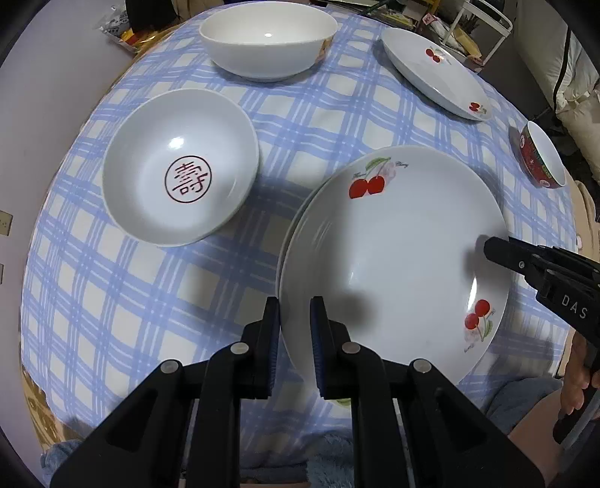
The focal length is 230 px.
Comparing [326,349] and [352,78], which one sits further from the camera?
[352,78]

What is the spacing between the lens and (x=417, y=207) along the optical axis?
14.9 centimetres

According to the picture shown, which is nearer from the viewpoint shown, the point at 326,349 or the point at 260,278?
the point at 326,349

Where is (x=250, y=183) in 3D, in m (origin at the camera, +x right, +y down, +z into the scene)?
(-0.029, -0.037, 0.137)

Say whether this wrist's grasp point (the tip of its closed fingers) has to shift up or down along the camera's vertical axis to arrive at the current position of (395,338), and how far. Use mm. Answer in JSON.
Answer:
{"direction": "down", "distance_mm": 34}

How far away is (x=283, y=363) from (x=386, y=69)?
0.33m

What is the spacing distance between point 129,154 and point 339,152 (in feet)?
0.57

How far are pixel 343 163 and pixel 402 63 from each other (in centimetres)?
15.2

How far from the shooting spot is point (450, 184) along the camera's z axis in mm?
138

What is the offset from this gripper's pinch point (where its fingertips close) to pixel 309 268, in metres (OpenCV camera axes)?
(0.007, -0.021, 0.003)

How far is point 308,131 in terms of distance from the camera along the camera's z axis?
188 mm

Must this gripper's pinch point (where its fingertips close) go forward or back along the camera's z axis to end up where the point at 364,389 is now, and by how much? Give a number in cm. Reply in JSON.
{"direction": "back", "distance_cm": 7.3}

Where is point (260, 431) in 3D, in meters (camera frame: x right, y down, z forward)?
(-0.030, 0.155, 0.144)

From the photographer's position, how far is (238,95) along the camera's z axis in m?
0.19

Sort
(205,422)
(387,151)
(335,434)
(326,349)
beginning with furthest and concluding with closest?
(335,434) > (387,151) > (326,349) > (205,422)

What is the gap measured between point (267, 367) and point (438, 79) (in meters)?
0.39

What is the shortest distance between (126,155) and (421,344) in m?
0.27

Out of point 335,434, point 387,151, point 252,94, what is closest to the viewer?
point 387,151

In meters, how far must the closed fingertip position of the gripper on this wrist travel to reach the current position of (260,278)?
0.05

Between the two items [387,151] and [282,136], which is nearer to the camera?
[387,151]

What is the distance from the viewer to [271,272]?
170 millimetres

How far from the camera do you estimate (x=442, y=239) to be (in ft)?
0.50

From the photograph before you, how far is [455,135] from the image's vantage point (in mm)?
201

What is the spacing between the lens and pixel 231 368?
6.6 centimetres

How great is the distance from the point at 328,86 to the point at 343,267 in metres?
0.19

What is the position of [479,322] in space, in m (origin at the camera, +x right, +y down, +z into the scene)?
(0.154, 0.066, 0.142)

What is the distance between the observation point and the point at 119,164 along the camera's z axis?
12.7cm
